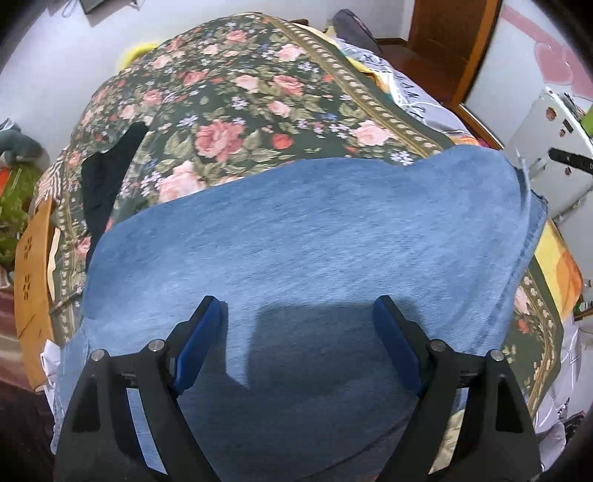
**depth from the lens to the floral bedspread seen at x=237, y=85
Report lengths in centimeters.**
27.5

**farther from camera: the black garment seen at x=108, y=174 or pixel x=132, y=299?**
black garment seen at x=108, y=174

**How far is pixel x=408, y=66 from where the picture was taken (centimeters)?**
123.3

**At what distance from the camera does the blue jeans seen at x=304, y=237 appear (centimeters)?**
14.7

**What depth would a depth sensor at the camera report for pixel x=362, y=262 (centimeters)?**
13.4

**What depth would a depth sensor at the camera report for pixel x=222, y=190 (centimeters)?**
17.4

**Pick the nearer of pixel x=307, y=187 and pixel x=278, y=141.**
pixel x=307, y=187

